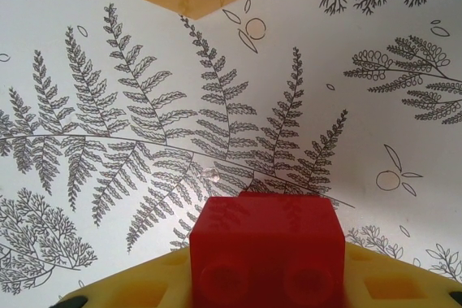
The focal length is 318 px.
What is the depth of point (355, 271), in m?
0.072
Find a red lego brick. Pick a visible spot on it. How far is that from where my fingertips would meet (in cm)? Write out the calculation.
Where the fingertips would meet: pixel (266, 258), depth ≈ 9.3 cm
Red lego brick: pixel (264, 254), depth ≈ 6.9 cm
Forward = object depth - fingertip depth = 6.9 - 9.3 = -2.4 cm
Right of the fingertips ≈ -0.1 cm
Down from the fingertips ≈ -1.0 cm
Distance = √(forward² + right² + down²) = √((-2.4)² + (-0.1)² + (-1.0)²) = 2.6 cm
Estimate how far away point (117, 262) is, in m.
0.143
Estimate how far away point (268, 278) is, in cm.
7.1
